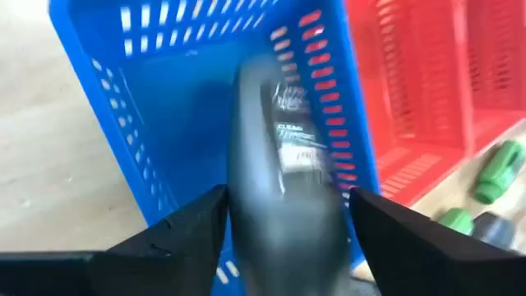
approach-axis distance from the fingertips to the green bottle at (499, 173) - 20.3 cm.
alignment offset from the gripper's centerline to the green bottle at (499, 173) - Right by 28.0 cm and down by 8.2 cm.
